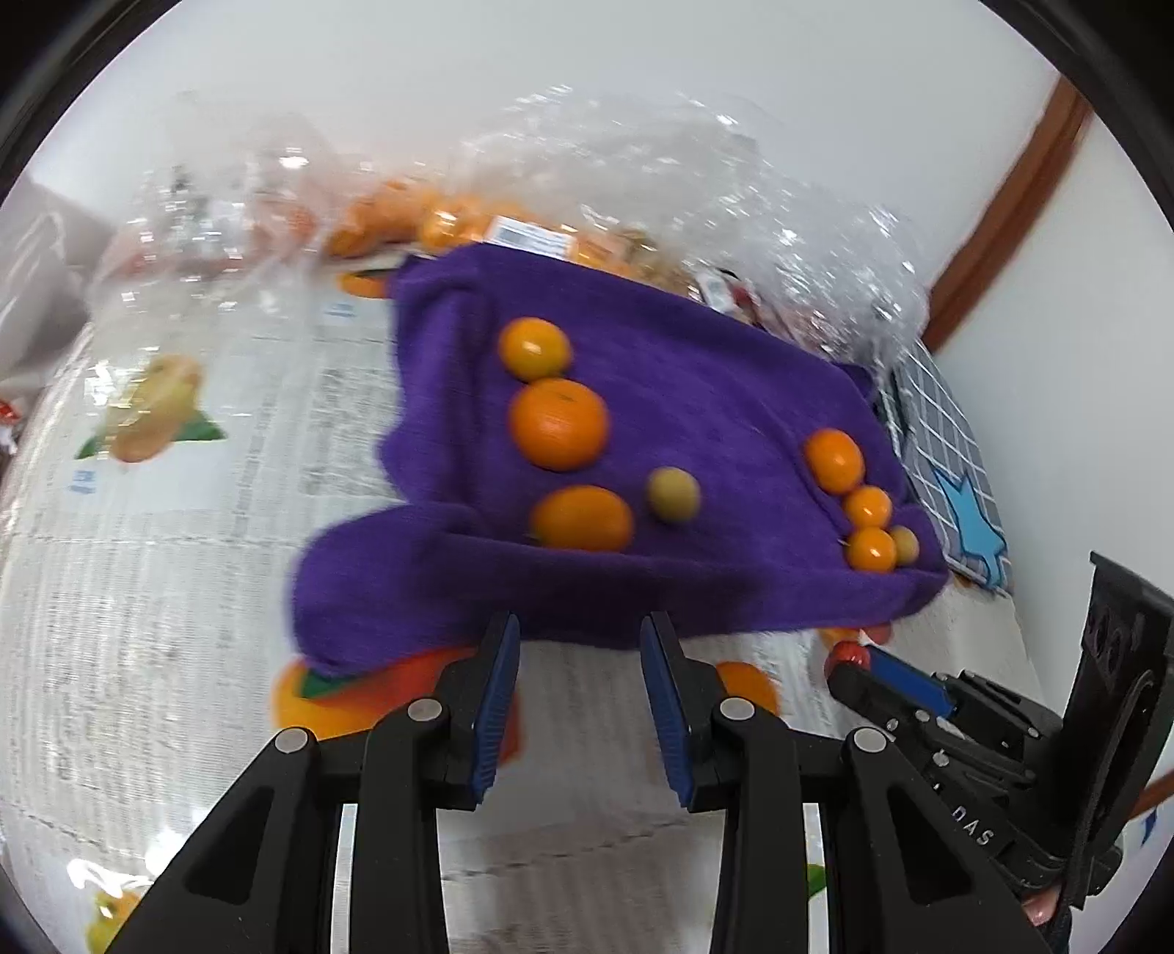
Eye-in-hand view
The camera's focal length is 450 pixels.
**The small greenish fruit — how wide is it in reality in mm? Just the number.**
25

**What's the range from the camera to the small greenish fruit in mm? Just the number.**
193

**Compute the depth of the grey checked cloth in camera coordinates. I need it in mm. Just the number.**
377

